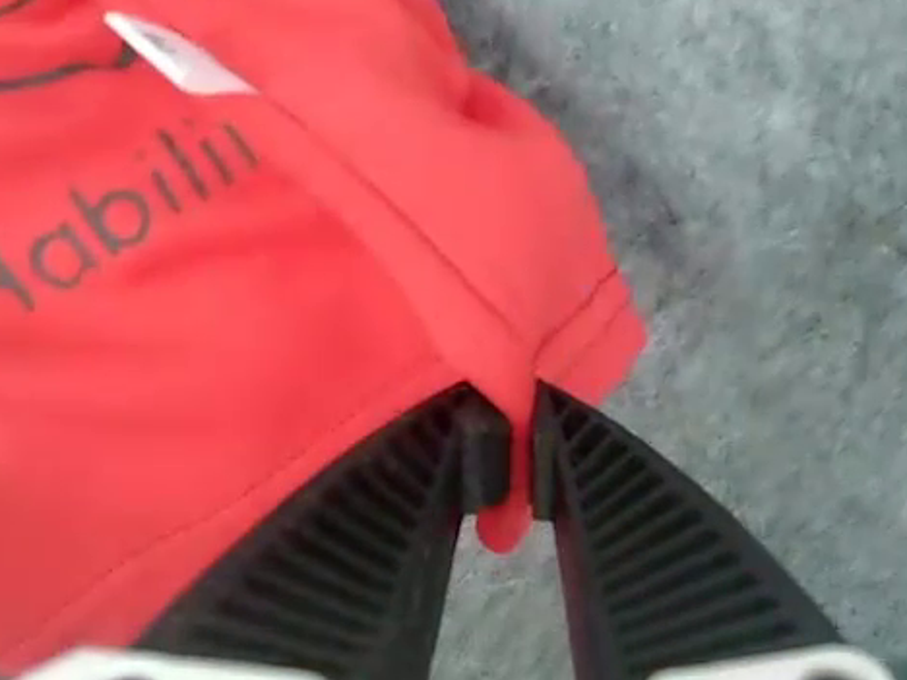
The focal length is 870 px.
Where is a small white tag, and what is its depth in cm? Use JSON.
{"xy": [175, 55], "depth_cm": 15.1}
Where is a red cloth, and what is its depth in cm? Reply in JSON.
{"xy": [196, 291], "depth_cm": 17.5}
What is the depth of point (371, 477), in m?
0.107
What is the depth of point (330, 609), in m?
0.086
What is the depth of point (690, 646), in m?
0.083
